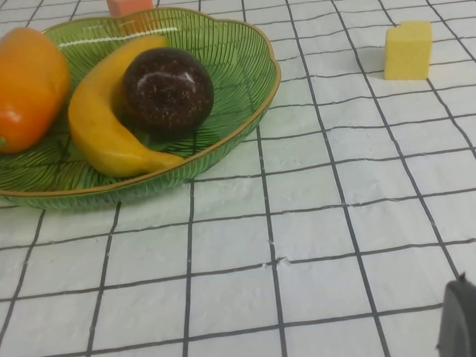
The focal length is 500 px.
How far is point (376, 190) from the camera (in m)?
0.315
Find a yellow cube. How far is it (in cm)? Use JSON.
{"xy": [409, 36], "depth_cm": 39.1}
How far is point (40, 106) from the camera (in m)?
0.351
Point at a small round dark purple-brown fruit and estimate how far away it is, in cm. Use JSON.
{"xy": [165, 84], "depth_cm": 33.1}
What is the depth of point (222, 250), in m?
0.288
